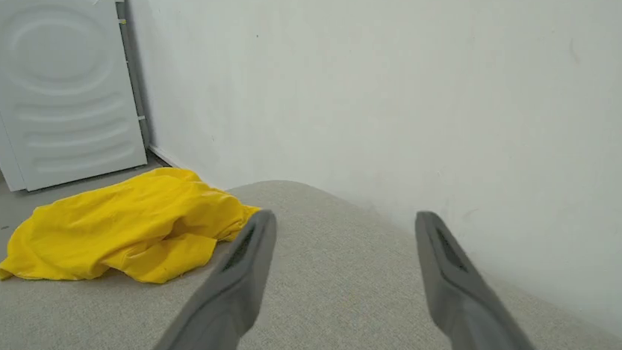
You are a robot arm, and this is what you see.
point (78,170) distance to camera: 146.0 cm.
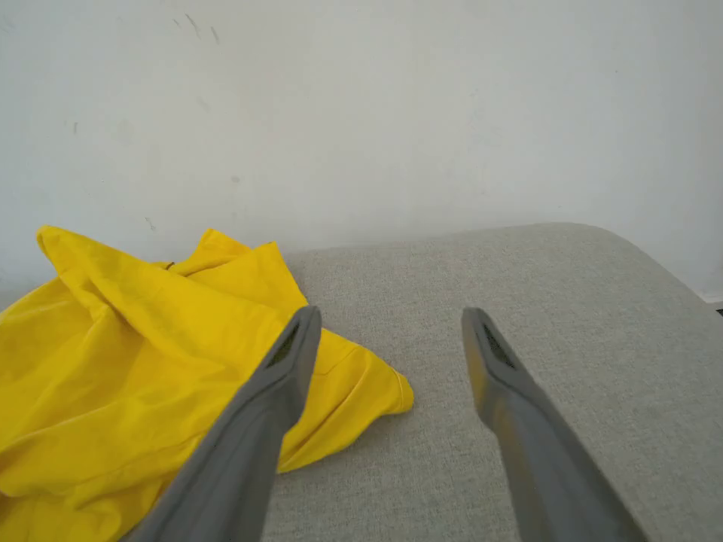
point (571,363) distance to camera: 23.4 cm.
